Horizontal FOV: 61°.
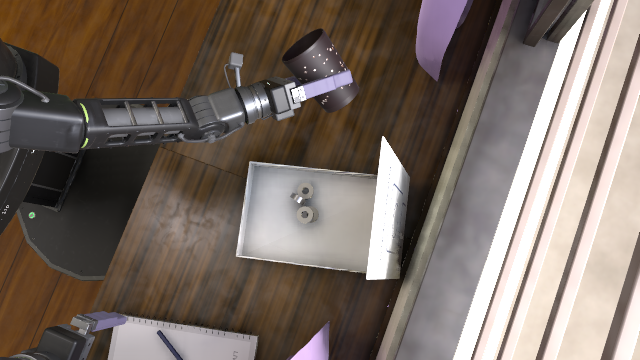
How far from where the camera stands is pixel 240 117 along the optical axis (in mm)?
945

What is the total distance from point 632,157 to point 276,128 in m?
1.334

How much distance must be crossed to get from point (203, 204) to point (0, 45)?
47.6cm

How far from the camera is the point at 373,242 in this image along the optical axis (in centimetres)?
74.9

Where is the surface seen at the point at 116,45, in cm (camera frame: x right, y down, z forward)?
(-77.6, -51.3, 206.3)

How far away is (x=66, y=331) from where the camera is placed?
69.3cm

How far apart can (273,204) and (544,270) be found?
1.109 m

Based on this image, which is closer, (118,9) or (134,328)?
(134,328)

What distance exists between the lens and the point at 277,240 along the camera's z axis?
111.9cm

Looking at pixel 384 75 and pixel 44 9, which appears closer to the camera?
pixel 384 75

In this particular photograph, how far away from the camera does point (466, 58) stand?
1142 mm

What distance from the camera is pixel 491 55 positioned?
0.910 meters

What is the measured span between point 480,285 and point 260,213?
1.585 ft

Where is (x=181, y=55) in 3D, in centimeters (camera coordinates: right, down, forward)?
(-52.0, -46.7, 203.0)

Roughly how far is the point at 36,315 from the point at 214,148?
1.226 meters

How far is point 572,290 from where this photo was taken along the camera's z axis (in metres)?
0.468

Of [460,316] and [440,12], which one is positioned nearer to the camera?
[460,316]

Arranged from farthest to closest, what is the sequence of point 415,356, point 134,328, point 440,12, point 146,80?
point 146,80 > point 134,328 > point 440,12 > point 415,356

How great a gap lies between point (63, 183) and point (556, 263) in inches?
63.76

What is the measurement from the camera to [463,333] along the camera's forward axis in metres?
0.830

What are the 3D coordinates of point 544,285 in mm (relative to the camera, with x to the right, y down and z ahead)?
(745, 350, 1797)

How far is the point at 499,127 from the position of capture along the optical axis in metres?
0.843

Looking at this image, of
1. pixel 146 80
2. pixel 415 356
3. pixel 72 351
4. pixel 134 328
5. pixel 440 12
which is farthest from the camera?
pixel 146 80
